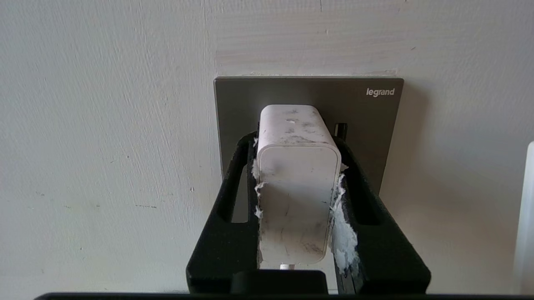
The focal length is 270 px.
Measured across, the adapter at [297, 183] comes to 2.8 centimeters.
Tip to tip, the adapter at [297, 183] measures about 6.9 centimeters.
The segment joining the adapter at [297, 183] and the dark grey wall socket at [234, 108] has a length of 5.2 centimeters.
The camera is separated from the adapter at [297, 183] by 9.8 centimeters.
The camera sees the dark grey wall socket at [234, 108] at a depth of 12.9 centimeters.
